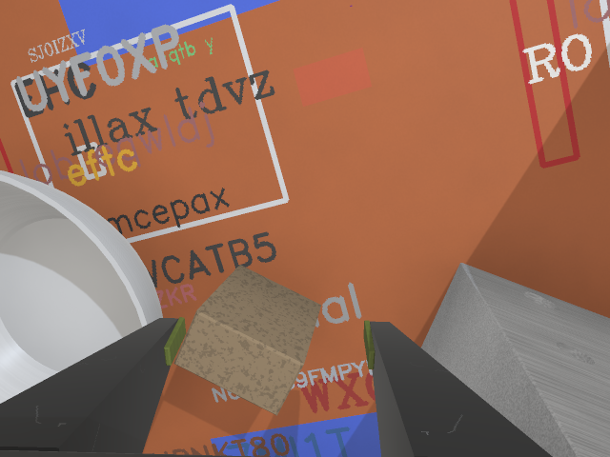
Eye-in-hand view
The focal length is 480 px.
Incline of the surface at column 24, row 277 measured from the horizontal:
0 degrees
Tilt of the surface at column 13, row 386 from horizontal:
55 degrees
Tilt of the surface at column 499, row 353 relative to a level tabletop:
90 degrees
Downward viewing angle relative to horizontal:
75 degrees
